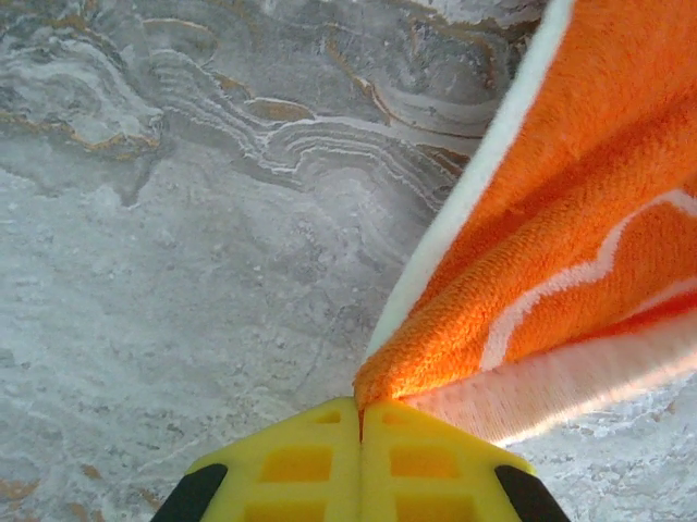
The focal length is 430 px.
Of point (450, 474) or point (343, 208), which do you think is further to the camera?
point (343, 208)

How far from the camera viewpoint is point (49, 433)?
9.4 centimetres

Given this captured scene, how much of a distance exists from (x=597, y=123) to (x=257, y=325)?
0.332 ft

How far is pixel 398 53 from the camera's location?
11.7cm

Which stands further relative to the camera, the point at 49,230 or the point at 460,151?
the point at 460,151

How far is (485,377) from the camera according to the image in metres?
0.11

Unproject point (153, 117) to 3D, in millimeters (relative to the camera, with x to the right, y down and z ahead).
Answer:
(-47, -34, 99)

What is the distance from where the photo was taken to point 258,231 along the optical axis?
0.11 metres

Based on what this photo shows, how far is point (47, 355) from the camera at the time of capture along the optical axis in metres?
0.09

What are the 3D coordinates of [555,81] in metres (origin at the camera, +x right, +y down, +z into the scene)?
(0.051, -0.045, 0.106)

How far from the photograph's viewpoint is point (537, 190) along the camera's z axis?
0.11 metres

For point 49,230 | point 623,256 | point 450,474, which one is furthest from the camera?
point 623,256

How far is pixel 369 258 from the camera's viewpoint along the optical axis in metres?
0.12

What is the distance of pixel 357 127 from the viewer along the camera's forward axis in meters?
0.11

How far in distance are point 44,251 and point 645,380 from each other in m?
0.16

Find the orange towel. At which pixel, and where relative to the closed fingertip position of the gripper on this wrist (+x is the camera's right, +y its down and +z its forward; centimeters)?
[565, 250], offset (5.2, -3.8, 1.4)

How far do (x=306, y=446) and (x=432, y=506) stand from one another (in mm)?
23
